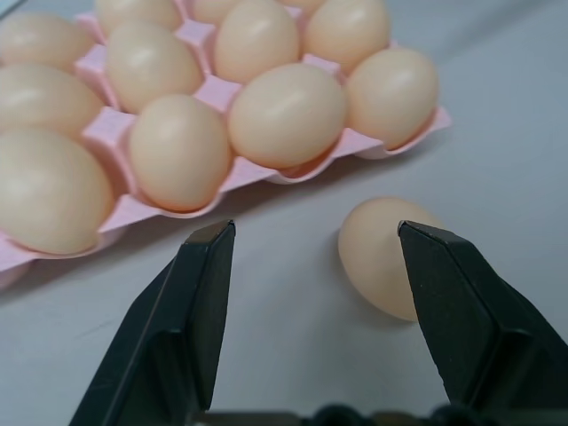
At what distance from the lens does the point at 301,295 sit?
0.133m

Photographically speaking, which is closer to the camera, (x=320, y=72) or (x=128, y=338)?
(x=128, y=338)

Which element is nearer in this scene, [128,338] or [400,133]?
[128,338]

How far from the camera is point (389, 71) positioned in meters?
0.137

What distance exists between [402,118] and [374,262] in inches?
2.46

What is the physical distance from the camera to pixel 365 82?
140 millimetres

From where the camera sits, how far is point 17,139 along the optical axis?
0.115 metres

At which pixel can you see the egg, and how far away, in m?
(383, 256), 0.109 m

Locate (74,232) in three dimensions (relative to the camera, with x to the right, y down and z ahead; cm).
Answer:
(-7.3, 0.6, 11.9)

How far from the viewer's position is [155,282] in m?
0.069

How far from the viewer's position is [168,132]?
120 millimetres

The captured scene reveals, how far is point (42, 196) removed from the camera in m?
0.112

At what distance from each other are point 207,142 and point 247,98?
2.1 centimetres

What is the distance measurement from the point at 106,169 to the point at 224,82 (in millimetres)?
60

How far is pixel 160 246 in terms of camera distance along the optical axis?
0.489ft

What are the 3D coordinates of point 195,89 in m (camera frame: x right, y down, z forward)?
(-0.038, -0.054, 0.149)

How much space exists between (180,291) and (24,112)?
11.8 centimetres

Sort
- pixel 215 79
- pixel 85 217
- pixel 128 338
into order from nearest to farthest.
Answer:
pixel 128 338 < pixel 85 217 < pixel 215 79
